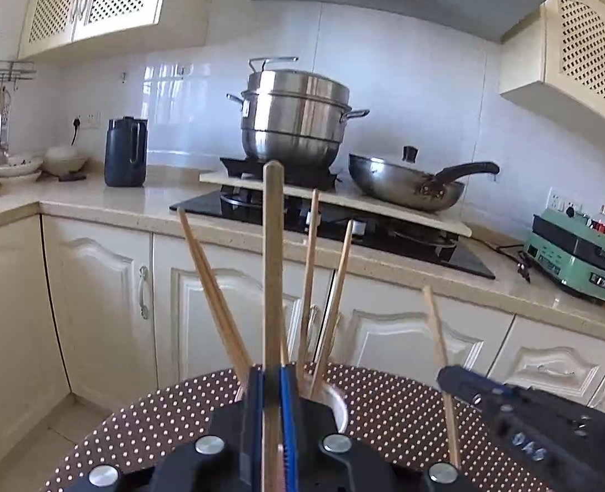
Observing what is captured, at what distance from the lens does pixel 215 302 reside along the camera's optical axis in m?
0.228

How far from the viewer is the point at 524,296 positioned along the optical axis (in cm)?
63.0

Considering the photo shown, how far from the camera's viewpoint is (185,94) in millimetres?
1204

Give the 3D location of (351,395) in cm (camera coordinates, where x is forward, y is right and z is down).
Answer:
(39.9, 6.6, 18.5)

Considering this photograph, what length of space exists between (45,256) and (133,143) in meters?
0.441

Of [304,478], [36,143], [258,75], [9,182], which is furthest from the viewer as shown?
[36,143]

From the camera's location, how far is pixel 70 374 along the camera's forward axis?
0.942 m

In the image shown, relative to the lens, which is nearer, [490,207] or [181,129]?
[490,207]

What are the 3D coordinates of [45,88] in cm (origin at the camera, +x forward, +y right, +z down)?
(111.4, -112.4, -77.6)

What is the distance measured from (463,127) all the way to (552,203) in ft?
1.498

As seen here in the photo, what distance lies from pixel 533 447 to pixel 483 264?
2.360 feet

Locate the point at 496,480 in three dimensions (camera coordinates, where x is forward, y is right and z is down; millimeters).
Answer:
(277, 234, 254)

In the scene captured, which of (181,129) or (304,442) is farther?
(181,129)

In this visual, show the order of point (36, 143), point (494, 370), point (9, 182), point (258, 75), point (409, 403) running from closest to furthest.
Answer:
point (409, 403)
point (494, 370)
point (258, 75)
point (9, 182)
point (36, 143)

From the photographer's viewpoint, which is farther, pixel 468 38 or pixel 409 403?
pixel 468 38

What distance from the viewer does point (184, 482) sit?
0.059 meters

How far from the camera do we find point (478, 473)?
288 millimetres

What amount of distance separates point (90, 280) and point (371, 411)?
0.789m

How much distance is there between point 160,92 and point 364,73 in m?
0.789

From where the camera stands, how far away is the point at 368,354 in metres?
0.711

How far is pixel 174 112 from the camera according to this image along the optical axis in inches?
48.59

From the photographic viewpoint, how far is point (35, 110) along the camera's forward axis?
43.22 inches

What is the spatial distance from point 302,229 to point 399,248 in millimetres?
227
